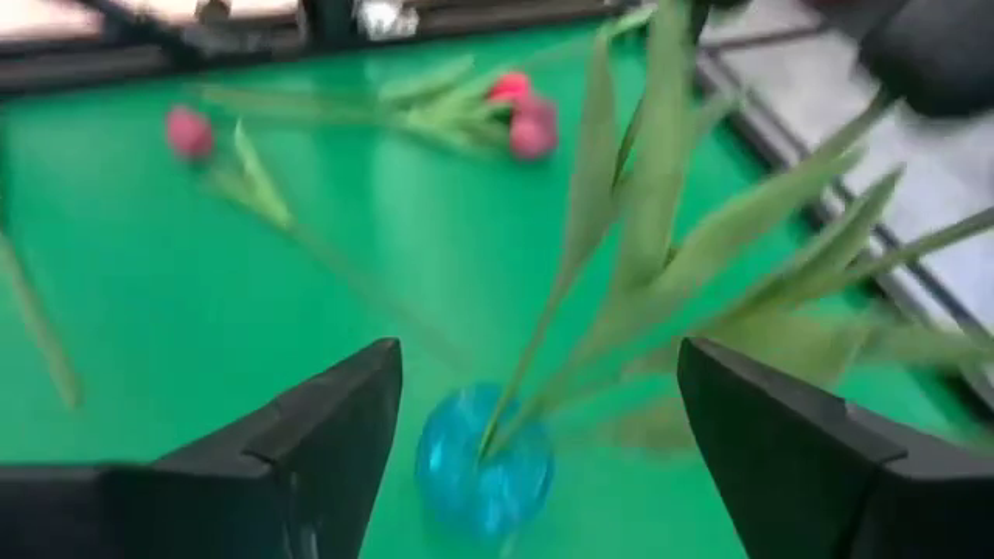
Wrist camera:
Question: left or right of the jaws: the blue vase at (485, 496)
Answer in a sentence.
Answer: To grasp the blue vase at (485, 496), the jaws have to slide left.

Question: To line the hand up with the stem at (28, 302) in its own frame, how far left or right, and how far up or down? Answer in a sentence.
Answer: Move the gripper 13.7 inches to the left and 3.5 inches down.

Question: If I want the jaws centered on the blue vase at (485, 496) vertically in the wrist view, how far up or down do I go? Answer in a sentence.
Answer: In the wrist view, the vertical jog that puts the tool tip in line with the blue vase at (485, 496) is 5.1 inches down.

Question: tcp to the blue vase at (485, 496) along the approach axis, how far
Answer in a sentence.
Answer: Along the tool axis, the blue vase at (485, 496) sits beyond the tool tip by 3.7 inches.

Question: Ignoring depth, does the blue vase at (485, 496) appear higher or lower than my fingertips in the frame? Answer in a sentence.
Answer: The blue vase at (485, 496) is lower in the frame.

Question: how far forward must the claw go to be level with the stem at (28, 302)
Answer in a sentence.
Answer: Measured along the approach axis, the fingertips are short of the stem at (28, 302) by 9.2 inches.

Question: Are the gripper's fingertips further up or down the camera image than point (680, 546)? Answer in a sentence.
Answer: The gripper's fingertips are further up in the camera image.

